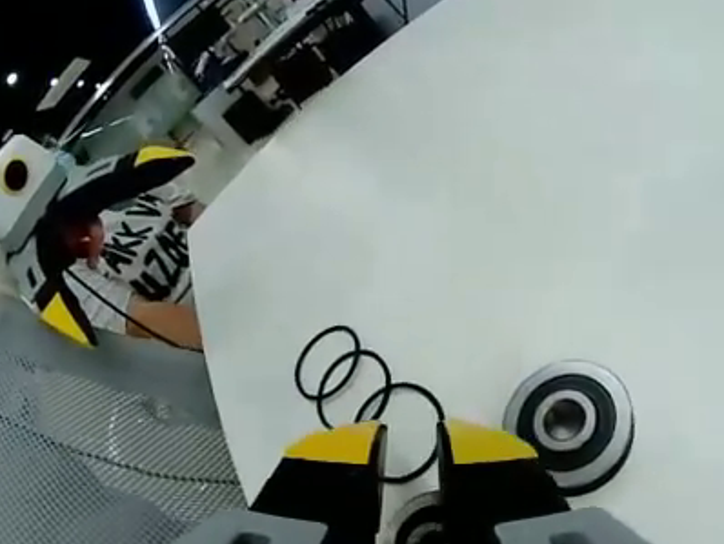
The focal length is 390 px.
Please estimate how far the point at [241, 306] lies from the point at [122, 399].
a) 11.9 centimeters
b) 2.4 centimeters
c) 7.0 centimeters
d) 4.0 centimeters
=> a
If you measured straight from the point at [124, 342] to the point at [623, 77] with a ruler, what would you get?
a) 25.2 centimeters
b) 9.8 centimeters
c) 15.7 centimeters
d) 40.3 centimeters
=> d
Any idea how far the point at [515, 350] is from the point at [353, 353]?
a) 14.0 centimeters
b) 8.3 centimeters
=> b
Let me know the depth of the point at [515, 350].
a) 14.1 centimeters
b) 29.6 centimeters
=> a
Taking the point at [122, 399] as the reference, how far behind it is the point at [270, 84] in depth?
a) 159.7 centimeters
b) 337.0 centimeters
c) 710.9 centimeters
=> b
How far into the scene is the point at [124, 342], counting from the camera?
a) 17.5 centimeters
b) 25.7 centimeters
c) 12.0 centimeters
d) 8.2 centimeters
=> b
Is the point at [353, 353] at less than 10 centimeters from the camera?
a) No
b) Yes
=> a
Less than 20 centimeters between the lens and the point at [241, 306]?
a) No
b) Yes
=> a
